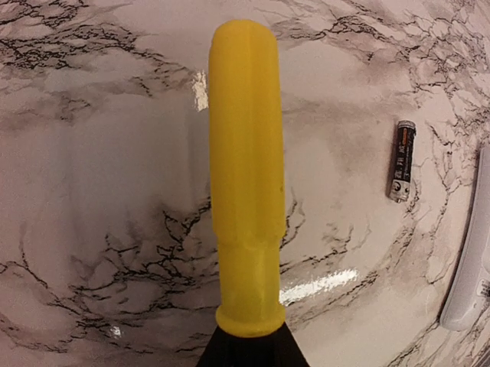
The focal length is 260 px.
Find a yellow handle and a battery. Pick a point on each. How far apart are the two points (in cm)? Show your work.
Yellow handle: pixel (246, 124), depth ≈ 5.3 cm
Battery: pixel (406, 130), depth ≈ 11.4 cm
Gap in the image plane ≈ 8.3 cm
Depth gap = 11.4 - 5.3 = 6.1 cm
Total distance = √(gap in the image plane² + depth gap²) = √(8.3² + 6.1²) = 10.3 cm
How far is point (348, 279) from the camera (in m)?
0.112
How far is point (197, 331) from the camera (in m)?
0.093
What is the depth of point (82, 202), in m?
0.083
